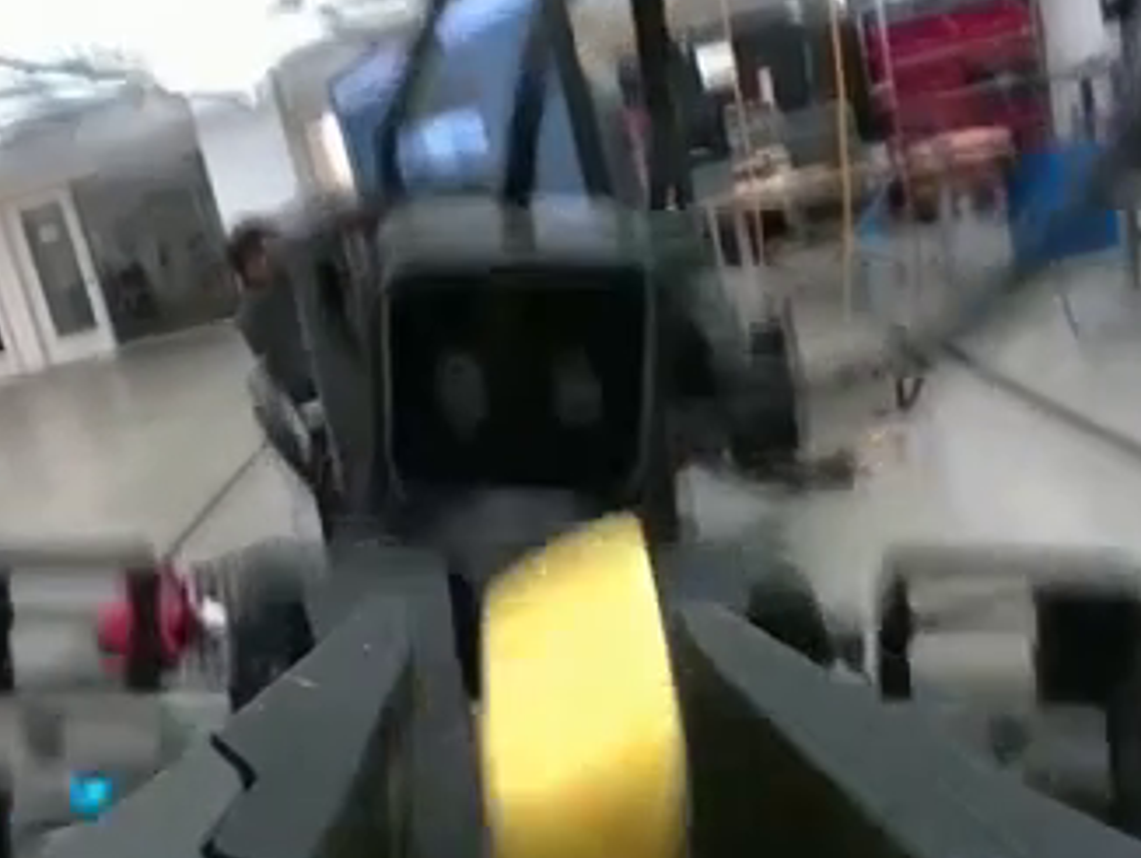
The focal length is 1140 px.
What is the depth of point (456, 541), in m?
0.18
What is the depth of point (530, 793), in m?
0.08
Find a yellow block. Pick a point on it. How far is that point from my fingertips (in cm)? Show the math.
Where the fingertips would meet: pixel (543, 647), depth: about 10.9 cm
Yellow block: pixel (586, 779), depth: about 7.7 cm
Forward = object depth - fingertip depth = 7.7 - 10.9 = -3.2 cm
Right of the fingertips: about 0.0 cm
Down from the fingertips: about 0.3 cm
Total distance = sqrt(forward^2 + right^2 + down^2) = sqrt((-3.2)^2 + 0.0^2 + 0.3^2) = 3.2 cm
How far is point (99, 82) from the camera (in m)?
4.90
